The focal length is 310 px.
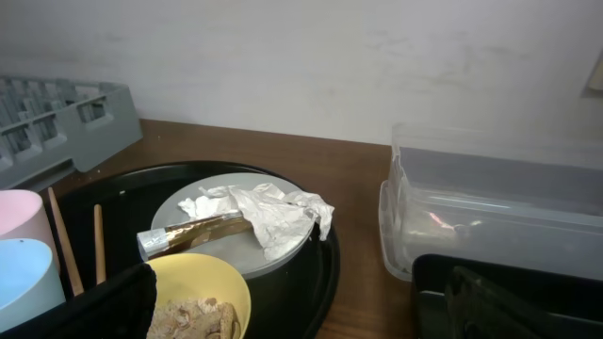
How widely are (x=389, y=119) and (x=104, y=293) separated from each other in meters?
0.57

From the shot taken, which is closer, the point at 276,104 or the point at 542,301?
the point at 542,301

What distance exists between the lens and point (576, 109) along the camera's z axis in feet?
1.67

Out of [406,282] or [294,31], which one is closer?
[406,282]

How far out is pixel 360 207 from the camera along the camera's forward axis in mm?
422

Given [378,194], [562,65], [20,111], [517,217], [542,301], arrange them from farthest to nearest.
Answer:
[20,111] → [562,65] → [378,194] → [542,301] → [517,217]

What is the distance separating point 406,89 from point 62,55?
0.73 m

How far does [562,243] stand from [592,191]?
0.839 ft

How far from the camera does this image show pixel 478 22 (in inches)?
18.92

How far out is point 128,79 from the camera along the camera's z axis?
2.170ft

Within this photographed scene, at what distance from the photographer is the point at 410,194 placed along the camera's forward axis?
0.27 metres

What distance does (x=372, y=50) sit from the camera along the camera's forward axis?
0.53 meters

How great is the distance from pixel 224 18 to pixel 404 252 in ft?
1.65

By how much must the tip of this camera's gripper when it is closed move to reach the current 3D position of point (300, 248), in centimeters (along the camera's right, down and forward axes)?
(0.1, 5.0, 23.2)

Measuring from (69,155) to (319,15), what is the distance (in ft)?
1.49

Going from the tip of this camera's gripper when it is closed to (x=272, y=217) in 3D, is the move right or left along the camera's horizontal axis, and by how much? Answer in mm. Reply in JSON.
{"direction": "left", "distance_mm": 27}

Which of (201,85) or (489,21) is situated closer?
(489,21)

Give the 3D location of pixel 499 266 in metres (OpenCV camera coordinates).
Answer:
(0.179, 0.087, 0.270)

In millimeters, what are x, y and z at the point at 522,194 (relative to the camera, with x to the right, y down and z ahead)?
(321, 37, 436)

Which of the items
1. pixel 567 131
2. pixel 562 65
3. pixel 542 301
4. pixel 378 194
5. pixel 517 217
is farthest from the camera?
pixel 567 131

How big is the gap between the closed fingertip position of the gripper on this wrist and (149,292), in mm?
45

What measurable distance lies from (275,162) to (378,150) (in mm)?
204

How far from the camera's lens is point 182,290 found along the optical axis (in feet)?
0.85

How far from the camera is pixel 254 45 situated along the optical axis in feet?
1.88

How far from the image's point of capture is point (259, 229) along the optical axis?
1.016 feet

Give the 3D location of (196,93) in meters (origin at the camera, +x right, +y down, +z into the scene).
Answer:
(-0.216, -0.159, 0.644)

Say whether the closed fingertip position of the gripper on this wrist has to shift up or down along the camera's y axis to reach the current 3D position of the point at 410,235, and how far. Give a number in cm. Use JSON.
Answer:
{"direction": "down", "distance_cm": 2.9}
